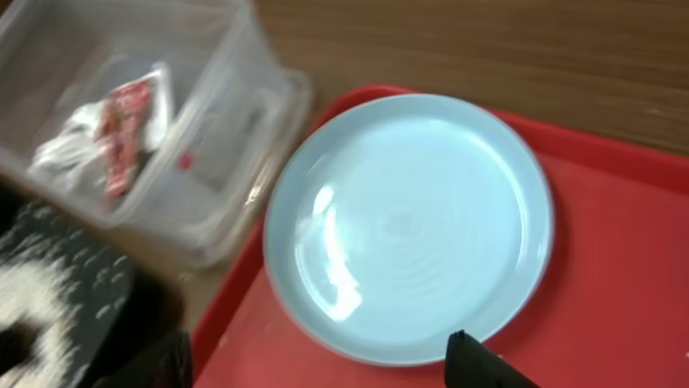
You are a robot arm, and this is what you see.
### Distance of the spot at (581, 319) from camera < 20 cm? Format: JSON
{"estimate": false}

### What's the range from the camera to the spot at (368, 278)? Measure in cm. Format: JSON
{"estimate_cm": 28.5}

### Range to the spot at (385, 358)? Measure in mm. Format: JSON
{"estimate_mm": 251}

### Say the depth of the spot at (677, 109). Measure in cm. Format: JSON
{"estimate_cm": 27.3}

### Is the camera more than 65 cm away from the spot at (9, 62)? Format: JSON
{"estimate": false}

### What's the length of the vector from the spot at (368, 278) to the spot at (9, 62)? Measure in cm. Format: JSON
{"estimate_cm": 43.7}

